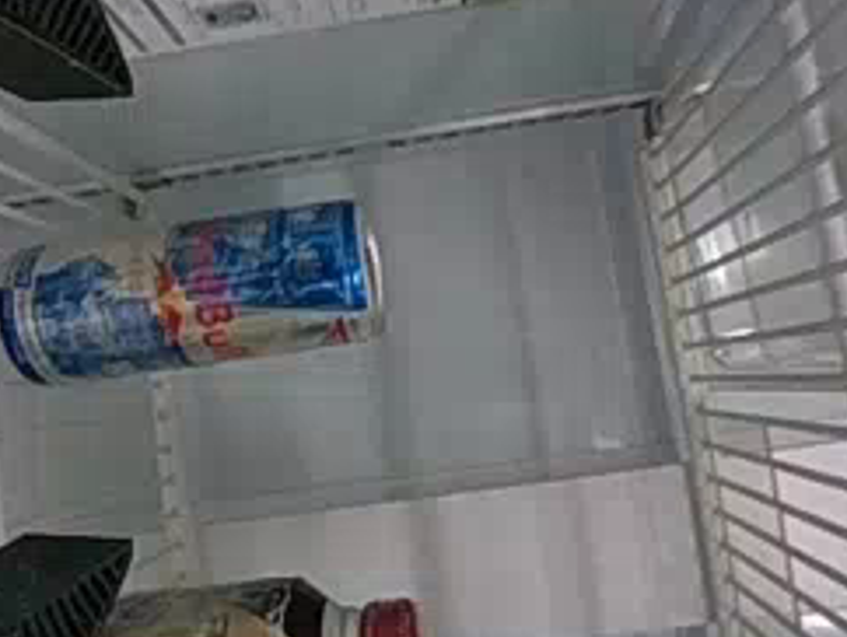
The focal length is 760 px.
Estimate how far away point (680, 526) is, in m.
0.392
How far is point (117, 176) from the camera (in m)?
0.387
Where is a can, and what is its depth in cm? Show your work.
Pixel: (253, 288)
Edge pixels: (178, 227), (199, 365)
Size in pixels = sqrt((199 - 178)^2 + (365 - 227)^2) = 140 px
Actual size ≈ 4.9 cm
Depth = focal length * actual size / size in pixels = 760 * 4.9 / 140 = 26.6 cm
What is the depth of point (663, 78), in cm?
36.8
